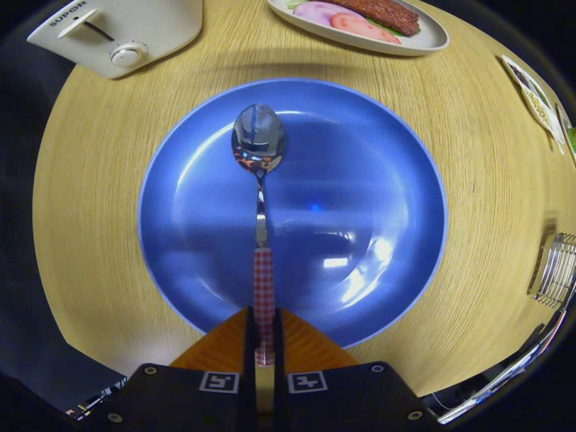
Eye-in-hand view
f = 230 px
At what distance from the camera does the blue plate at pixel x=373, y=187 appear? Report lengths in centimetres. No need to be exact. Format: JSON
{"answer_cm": 16}
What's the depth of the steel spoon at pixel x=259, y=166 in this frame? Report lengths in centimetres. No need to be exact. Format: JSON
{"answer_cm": 15}
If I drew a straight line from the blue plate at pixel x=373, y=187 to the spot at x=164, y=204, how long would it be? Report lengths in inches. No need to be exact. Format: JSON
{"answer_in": 6}
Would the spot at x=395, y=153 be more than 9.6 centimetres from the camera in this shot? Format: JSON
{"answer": true}
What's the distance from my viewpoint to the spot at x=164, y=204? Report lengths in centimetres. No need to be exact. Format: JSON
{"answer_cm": 15}
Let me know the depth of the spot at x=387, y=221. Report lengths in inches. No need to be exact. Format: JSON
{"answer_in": 6}
